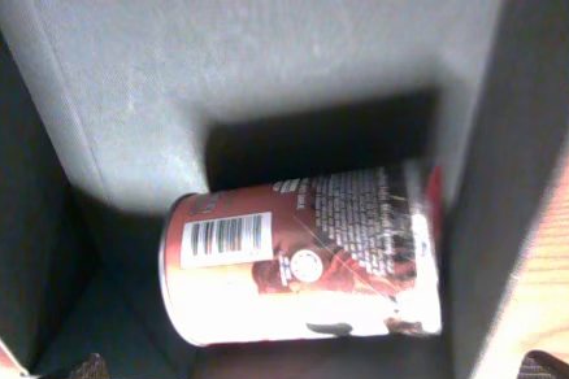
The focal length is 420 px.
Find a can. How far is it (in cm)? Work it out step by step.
Location: (298, 257)
Endpoints: (161, 279), (432, 246)
Apparent span = sqrt((432 - 161)^2 + (279 - 246)^2) = 273 px
Physical span: about 10.1 cm
Distance = focal length * physical span / apparent span = 420 * 10.1 / 273 = 15.5 cm
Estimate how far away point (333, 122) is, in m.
0.18
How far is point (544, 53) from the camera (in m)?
0.11
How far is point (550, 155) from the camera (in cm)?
10.3
